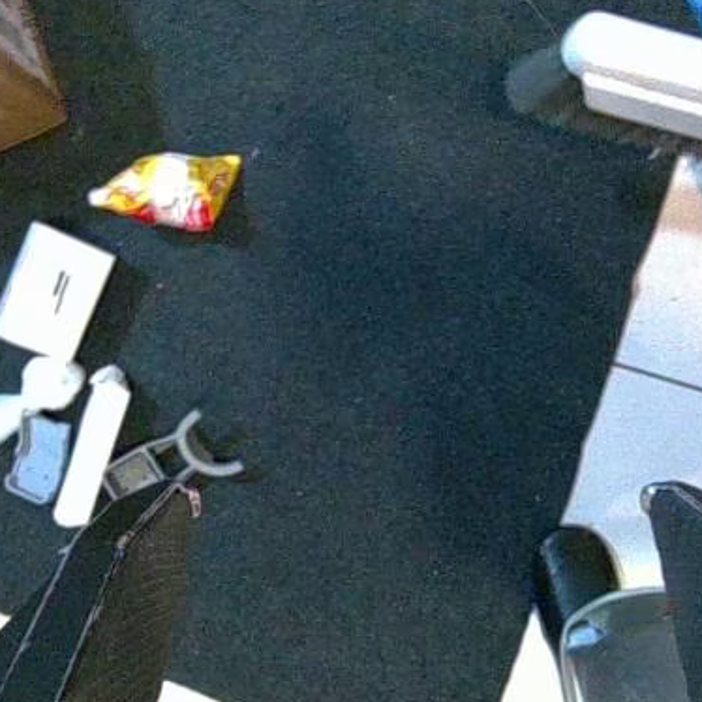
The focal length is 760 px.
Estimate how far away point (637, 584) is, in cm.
64.6
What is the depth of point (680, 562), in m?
0.104
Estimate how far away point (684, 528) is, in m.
0.099
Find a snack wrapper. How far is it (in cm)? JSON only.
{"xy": [167, 190], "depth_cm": 64.8}
